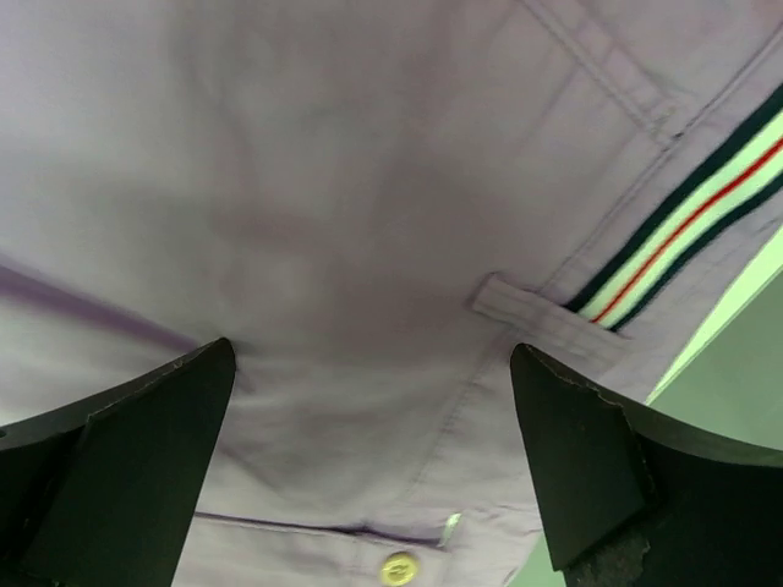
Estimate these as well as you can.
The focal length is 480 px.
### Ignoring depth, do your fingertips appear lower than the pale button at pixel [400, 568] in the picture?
No.

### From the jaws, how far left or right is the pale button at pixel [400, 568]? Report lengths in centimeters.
1.1cm to the right.

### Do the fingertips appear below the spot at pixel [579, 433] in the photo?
No.

